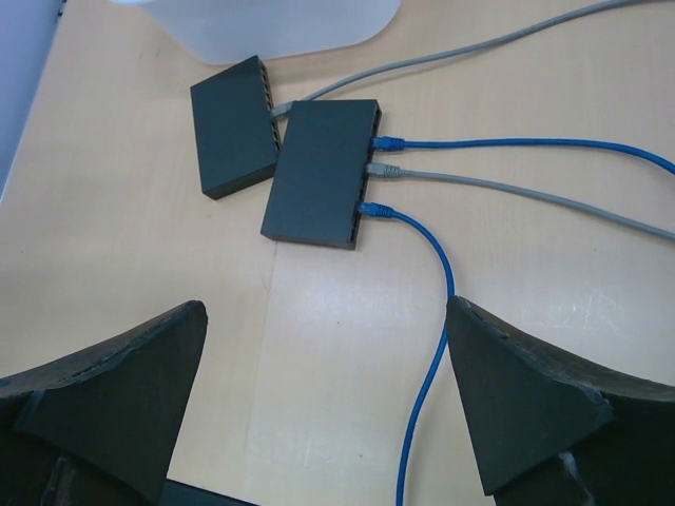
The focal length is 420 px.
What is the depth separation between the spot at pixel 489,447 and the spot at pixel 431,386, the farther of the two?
10.0 inches more distance.

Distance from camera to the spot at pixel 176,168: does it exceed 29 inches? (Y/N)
N

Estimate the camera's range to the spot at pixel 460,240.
Around 15.4 inches.

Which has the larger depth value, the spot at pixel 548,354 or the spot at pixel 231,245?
The spot at pixel 231,245 is farther.

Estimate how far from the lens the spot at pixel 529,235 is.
About 14.6 inches.

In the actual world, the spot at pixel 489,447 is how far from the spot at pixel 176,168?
Roughly 20.4 inches.

